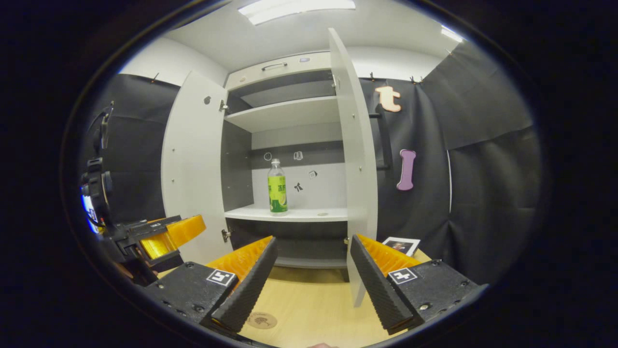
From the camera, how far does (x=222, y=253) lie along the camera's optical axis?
0.465m

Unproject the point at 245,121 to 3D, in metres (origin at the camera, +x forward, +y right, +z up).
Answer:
(0.605, -0.289, 0.285)

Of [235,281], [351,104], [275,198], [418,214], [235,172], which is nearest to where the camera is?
[235,281]

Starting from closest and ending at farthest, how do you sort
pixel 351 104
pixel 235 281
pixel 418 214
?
pixel 235 281 → pixel 351 104 → pixel 418 214

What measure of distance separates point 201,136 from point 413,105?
1.247m

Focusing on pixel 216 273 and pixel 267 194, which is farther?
pixel 267 194

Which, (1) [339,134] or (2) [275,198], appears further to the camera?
(1) [339,134]

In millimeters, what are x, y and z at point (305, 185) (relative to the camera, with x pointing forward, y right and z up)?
(735, -19, -41)

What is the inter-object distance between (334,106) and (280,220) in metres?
0.498

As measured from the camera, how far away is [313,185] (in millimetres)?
728

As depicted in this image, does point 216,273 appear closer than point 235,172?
Yes

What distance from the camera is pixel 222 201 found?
0.537 metres

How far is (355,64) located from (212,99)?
124.1cm

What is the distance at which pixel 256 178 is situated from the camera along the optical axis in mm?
786

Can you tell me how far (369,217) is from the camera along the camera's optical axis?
7.30 inches

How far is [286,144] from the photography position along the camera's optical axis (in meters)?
0.751

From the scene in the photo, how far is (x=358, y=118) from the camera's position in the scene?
0.196 m

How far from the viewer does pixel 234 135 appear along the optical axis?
2.049 feet

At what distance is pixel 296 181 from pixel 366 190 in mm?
566

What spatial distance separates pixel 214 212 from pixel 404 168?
1.028 meters

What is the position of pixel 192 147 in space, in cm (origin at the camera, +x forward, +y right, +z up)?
(38.0, -37.4, 11.1)

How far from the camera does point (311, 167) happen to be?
728 mm

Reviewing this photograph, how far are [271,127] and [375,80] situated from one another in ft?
3.033
